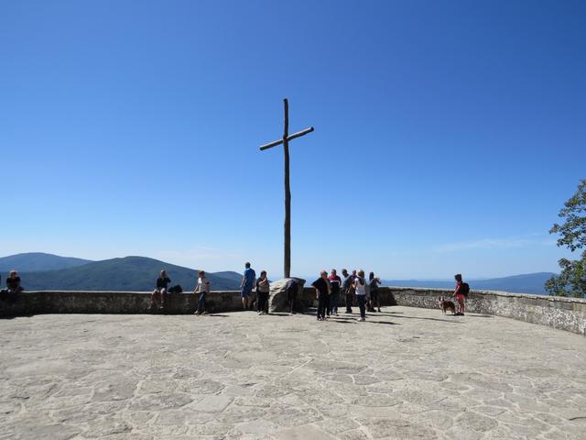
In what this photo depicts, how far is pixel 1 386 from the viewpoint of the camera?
15.6 feet

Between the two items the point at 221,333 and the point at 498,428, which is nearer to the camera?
the point at 498,428

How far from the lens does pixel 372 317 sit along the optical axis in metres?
12.6

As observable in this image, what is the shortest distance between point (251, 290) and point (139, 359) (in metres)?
7.49

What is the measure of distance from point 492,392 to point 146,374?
4887 millimetres

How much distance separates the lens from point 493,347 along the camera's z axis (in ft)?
25.1

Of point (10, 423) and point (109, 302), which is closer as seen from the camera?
point (10, 423)

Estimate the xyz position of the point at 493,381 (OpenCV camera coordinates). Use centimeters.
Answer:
(292, 235, 522)

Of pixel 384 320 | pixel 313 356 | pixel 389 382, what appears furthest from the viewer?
pixel 384 320

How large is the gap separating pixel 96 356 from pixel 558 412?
278 inches

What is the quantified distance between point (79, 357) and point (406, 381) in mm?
5569

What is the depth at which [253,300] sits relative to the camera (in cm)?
1429

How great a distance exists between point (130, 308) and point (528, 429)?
12774 millimetres

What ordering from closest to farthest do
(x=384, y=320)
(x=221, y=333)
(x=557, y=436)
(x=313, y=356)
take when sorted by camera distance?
1. (x=557, y=436)
2. (x=313, y=356)
3. (x=221, y=333)
4. (x=384, y=320)

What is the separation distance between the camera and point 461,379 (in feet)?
17.5

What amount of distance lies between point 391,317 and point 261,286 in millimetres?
4727

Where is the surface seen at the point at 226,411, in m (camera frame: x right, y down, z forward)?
(-0.75, 2.16, 4.06)

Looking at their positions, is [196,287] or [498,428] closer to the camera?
[498,428]

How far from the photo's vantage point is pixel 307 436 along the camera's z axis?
3.44m

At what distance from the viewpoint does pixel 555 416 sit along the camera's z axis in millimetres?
3971

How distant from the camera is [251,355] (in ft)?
22.1

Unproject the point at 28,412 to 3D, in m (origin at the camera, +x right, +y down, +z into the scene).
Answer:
(-2.91, 2.11, 3.95)

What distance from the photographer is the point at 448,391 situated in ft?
15.6
